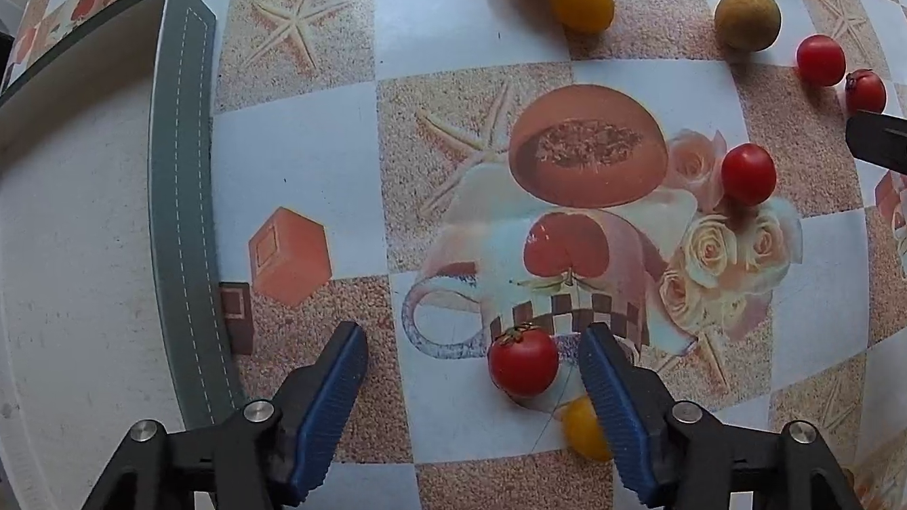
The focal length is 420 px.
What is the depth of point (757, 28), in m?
0.111
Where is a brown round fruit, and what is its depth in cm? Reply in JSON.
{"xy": [746, 19], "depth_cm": 11.1}
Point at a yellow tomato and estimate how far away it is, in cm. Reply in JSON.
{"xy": [581, 429], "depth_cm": 10.6}
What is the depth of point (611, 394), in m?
0.085
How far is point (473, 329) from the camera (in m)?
0.123
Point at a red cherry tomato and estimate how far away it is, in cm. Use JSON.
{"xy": [524, 362], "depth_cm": 10.9}
